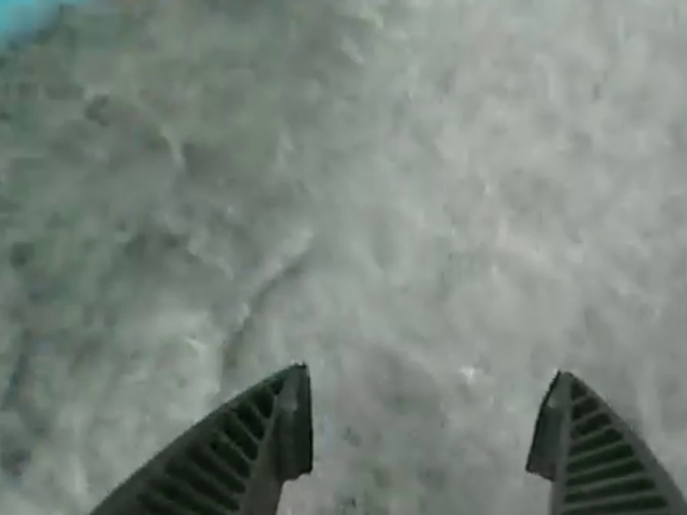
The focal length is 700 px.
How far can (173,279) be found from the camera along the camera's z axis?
0.167m

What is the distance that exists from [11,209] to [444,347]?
10.7 cm

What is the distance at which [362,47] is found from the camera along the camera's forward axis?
19.4cm

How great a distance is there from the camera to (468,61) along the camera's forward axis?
0.195 metres

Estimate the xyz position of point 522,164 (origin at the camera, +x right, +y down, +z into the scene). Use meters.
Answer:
(0.047, -0.025, 0.185)

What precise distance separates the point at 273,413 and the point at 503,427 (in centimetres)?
6.6

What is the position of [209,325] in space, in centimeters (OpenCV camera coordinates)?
(-3.1, 1.6, 16.3)

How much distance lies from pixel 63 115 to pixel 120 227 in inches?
1.34

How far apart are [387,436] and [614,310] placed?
65mm

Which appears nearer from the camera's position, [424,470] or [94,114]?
[424,470]

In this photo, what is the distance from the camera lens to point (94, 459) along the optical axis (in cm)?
15.2

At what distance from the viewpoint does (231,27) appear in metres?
0.193

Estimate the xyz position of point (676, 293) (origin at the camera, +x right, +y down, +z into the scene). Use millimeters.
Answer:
(84, 9, 175)

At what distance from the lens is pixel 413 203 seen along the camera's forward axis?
178 millimetres

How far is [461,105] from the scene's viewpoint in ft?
0.623

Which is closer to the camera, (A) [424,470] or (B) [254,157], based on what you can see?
(A) [424,470]

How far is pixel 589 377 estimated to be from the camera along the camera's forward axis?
165 millimetres

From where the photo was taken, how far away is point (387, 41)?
0.195 m

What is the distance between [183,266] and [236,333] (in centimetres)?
2.1

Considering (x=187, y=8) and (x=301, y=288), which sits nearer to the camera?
(x=301, y=288)

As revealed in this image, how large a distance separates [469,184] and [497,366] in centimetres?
4.8
